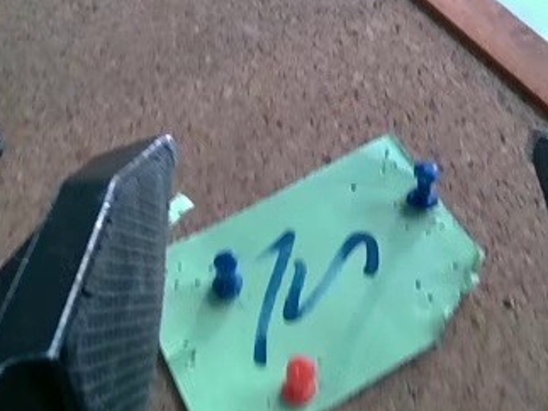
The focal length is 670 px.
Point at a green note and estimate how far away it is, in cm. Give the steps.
Position in the image: (384, 304)
Edges: (172, 372), (450, 214)
Size in pixels = √((450 - 172)² + (372 - 214)²) = 320 px
Real size ≈ 7.8 cm
Depth = focal length · real size / size in pixels = 670 · 7.8 / 320 = 16.3 cm
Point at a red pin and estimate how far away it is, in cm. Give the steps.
Position in the image: (301, 384)
Edges: (299, 357), (299, 406)
Size in pixels = 406 - 357 = 49 px
Real size ≈ 1.0 cm
Depth = focal length · real size / size in pixels = 670 · 1.0 / 49 = 13.7 cm
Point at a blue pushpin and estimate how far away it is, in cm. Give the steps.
Position in the image: (421, 197)
Edges: (421, 209), (424, 162)
Size in pixels = √((424 - 421)² + (209 - 162)²) = 47 px
Real size ≈ 1.3 cm
Depth = focal length · real size / size in pixels = 670 · 1.3 / 47 = 18.5 cm
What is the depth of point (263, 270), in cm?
16.3
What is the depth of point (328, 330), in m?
0.155
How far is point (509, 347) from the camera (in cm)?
15.3
